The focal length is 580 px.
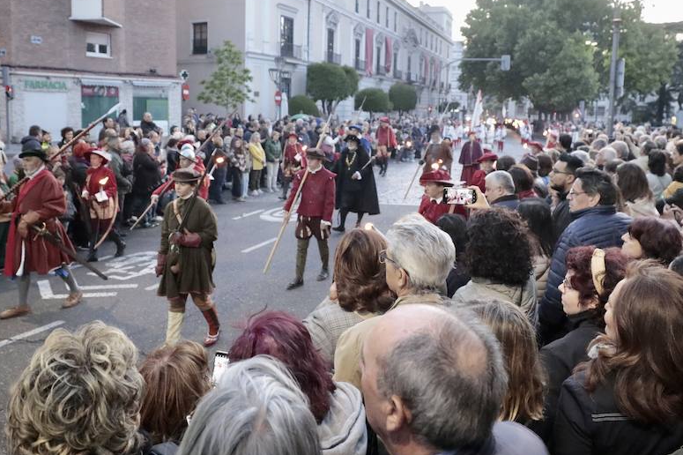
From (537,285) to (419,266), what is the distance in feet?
6.72

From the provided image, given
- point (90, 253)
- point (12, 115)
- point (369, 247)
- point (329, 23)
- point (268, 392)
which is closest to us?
point (268, 392)

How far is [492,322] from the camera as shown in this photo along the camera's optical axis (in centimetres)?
233

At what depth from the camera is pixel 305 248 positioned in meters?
8.32

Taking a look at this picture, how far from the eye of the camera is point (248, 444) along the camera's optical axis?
1336mm

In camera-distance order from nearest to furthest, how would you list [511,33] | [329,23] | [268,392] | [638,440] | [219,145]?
[268,392] < [638,440] < [219,145] < [511,33] < [329,23]

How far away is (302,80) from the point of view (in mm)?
43021

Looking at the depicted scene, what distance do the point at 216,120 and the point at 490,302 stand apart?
21800mm

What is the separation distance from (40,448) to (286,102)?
3999 centimetres

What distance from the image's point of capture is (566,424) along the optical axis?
83.5 inches

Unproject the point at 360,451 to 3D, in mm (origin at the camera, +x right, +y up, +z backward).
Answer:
(65, -738, -2030)

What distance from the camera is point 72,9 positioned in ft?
90.5

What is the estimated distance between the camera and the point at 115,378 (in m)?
1.90

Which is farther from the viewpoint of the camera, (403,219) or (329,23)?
(329,23)

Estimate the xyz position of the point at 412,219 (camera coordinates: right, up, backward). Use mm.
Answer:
(420, 62, -3455)

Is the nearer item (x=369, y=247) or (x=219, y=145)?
(x=369, y=247)

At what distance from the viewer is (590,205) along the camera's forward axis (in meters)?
4.71

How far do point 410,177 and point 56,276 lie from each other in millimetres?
15173

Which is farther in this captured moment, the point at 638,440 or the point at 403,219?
the point at 403,219

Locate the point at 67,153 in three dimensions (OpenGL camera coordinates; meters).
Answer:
(-4.96, 1.36, -10.36)

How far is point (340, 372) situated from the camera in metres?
2.69

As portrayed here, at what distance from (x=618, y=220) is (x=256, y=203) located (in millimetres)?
11402

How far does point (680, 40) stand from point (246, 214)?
7387 cm
